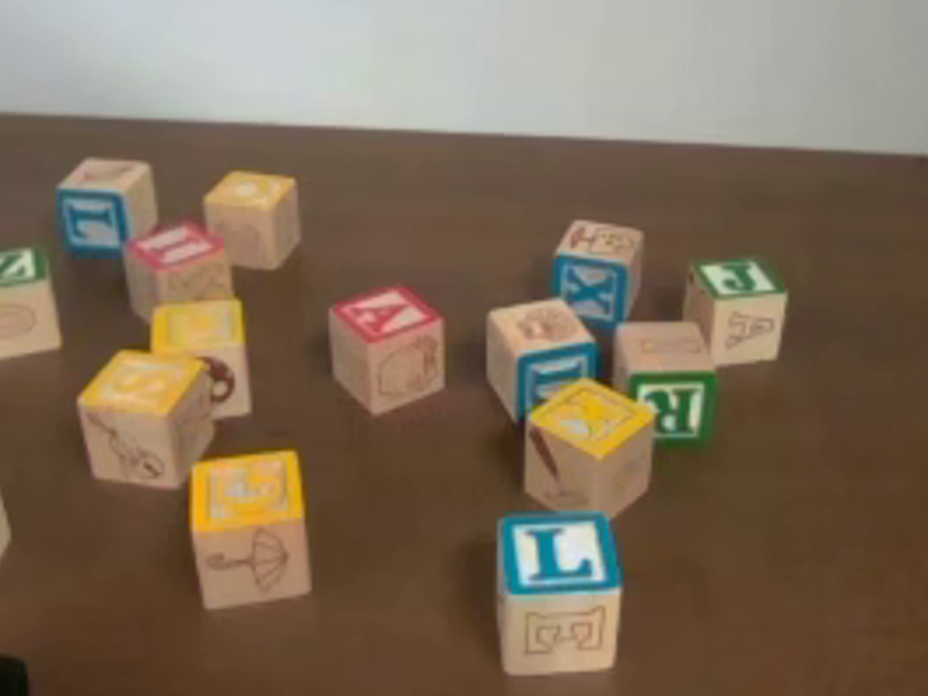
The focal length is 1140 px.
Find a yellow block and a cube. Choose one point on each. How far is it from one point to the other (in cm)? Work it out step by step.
Yellow block: at (246, 494), depth ≈ 32.4 cm
Cube: at (555, 547), depth ≈ 31.0 cm
Difference in the image plane ≈ 8.9 cm
Depth difference = 32.4 − 31.0 = 1.4 cm
Straight-line distance = √(difference in the image plane² + depth difference²) = √(8.9² + 1.4²) = 9.0 cm
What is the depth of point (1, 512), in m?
0.341
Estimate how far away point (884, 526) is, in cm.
36.8
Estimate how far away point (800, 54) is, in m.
0.613
